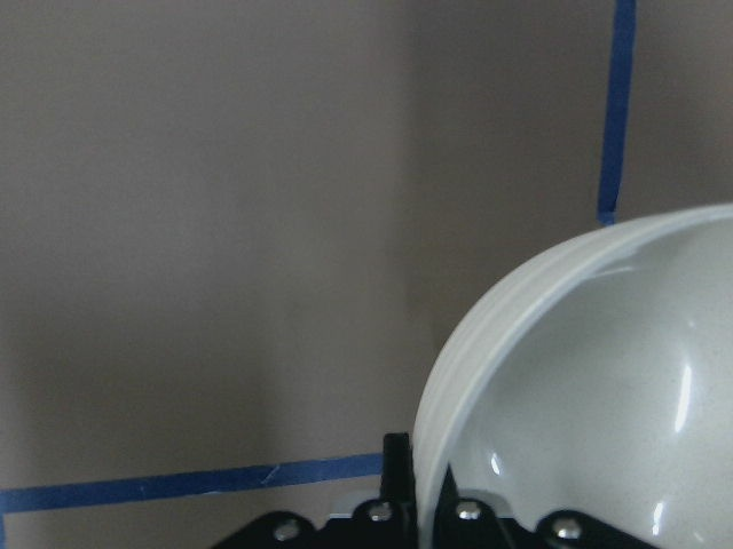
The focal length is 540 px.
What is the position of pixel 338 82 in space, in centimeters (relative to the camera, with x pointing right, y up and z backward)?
(-1.5, 7.3, -20.7)

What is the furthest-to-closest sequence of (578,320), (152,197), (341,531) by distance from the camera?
(152,197), (578,320), (341,531)

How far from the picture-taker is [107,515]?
0.763 ft

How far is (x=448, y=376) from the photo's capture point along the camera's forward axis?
6.08 inches

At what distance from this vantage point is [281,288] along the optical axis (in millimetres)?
223

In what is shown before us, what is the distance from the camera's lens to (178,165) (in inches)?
8.05

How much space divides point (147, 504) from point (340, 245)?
0.143 meters

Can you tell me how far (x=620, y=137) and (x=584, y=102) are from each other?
24 millimetres

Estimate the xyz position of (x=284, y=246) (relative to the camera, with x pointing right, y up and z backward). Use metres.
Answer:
(-0.037, 0.011, -0.219)

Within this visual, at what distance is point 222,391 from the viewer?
229 mm

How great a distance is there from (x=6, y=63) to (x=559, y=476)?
24.4 centimetres

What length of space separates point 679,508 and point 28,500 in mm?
257

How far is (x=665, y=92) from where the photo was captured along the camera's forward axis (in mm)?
232

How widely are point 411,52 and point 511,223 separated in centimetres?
8.3

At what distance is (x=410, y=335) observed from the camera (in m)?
0.239

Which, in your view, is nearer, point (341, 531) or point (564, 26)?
point (341, 531)

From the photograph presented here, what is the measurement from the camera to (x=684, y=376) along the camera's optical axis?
189 mm

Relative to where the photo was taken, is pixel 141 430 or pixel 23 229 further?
pixel 141 430

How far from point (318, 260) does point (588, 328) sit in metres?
0.107

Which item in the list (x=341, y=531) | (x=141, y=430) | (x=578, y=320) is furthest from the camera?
(x=141, y=430)

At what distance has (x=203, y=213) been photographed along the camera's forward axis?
0.690 ft

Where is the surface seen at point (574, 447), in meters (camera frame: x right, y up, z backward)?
(0.071, -0.063, -0.193)

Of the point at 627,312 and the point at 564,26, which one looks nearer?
the point at 627,312
